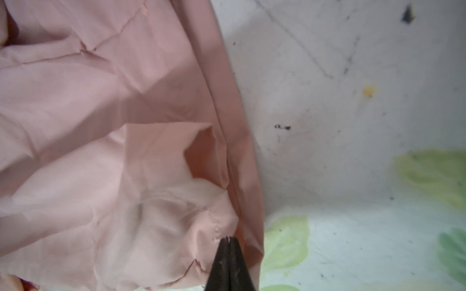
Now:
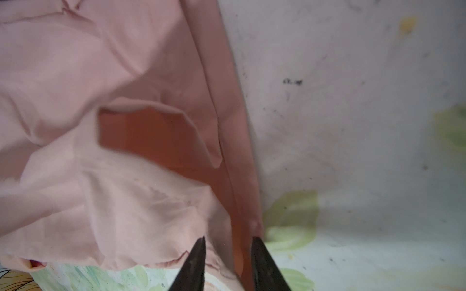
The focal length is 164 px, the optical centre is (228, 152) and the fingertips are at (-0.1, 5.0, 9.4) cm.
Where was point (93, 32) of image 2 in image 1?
[108, 69]
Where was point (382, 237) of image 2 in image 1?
[363, 255]
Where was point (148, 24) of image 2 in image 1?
[163, 66]
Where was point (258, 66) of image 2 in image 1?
[254, 113]
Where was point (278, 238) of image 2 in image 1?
[275, 257]
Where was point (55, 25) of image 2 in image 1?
[73, 64]
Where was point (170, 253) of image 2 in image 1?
[178, 270]
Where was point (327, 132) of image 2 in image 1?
[312, 167]
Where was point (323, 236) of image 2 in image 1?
[314, 255]
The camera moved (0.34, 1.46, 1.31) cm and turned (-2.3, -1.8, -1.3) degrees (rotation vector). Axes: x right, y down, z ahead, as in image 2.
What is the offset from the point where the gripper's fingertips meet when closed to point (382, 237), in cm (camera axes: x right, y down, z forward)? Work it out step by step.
Same point in image 1: (363, 255)
Lens distortion: small
Corrected for the turn = (363, 255) rotated by (2.3, 1.8, 1.3) degrees = (366, 252)
Parallax in x = 366 - 382 = -16 px
Pixels from centre = 366 - 228 = 138 px
Depth = (focal length · move right - pixels from centre · move ahead) / parallax = (164 · 0.34 - 138 · 1.31) / (-16) = (55.76 - 180.78) / (-16) = -125.02 / (-16) = 7.8 cm
Right of the camera ≈ 7.4 cm
Down from the camera ≈ 3.8 cm
Offset = (right, down, depth) - fingertips = (7.4, 3.8, 7.8) - (-0.1, 5.0, 9.4) = (7.5, -1.2, -1.6) cm
Would closing now pinch that exact spot? no
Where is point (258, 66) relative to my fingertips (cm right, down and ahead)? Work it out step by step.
Same point in image 1: (254, 113)
Lens distortion: small
Corrected for the turn = (254, 113) rotated by (2.3, 1.8, 1.3) degrees = (261, 106)
Parallax in y = 106 - 66 = 40 px
Pixels from centre = 106 - 152 = -46 px
Depth = (focal length · move down - pixels from centre · move ahead) / parallax = (164 · 1.46 - (-46) · 1.31) / 40 = (239.44 - (-60.26)) / 40 = 299.7 / 40 = 7.5 cm
Right of the camera ≈ 1.4 cm
Down from the camera ≈ -3.7 cm
Offset = (right, down, depth) - fingertips = (1.4, -3.7, 7.5) - (-0.1, 5.0, 9.4) = (1.5, -8.7, -1.9) cm
Would closing now pinch that exact spot? no
